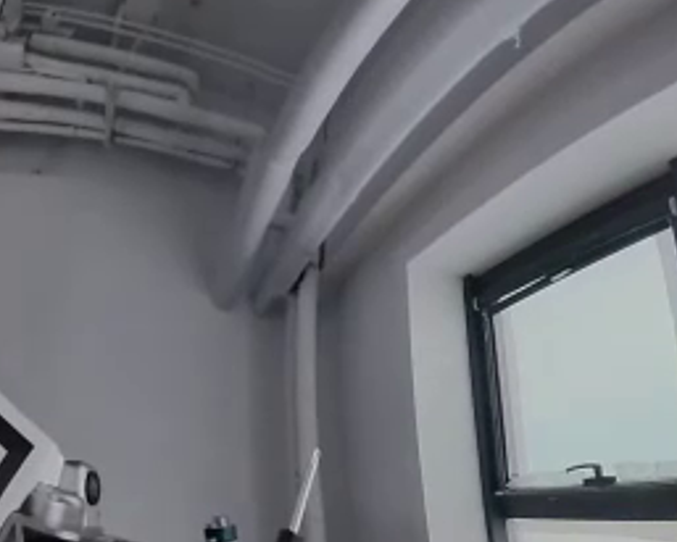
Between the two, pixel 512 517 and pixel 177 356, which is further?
pixel 177 356

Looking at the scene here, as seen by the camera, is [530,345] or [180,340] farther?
[180,340]

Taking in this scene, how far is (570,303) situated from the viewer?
1151mm

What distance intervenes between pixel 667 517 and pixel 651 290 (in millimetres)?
643

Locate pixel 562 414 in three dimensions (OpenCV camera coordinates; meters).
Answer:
(0.685, 0.433, 1.068)

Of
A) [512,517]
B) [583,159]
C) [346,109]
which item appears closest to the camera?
[583,159]

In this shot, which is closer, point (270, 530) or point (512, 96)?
point (512, 96)

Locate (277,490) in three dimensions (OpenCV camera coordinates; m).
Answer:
(-0.388, 1.081, 1.981)

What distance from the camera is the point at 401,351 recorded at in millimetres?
1430

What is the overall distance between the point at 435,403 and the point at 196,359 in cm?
140.6

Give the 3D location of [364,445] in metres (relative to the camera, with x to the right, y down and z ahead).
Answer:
(0.071, 0.709, 1.602)

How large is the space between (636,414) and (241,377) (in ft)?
6.37

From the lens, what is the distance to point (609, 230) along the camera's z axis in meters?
1.02

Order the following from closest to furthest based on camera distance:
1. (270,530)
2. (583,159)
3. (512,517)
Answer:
(583,159) < (512,517) < (270,530)

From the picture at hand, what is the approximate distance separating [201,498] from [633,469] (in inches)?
77.37

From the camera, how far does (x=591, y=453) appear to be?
92.4 centimetres

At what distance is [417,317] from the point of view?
1.44 m

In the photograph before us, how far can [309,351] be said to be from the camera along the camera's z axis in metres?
1.92

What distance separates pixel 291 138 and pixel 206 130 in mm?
1121

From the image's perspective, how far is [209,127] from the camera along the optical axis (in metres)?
2.19

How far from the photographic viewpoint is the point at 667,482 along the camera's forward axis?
24.95 inches

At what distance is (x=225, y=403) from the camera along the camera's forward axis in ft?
7.05

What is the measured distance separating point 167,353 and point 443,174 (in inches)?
63.56
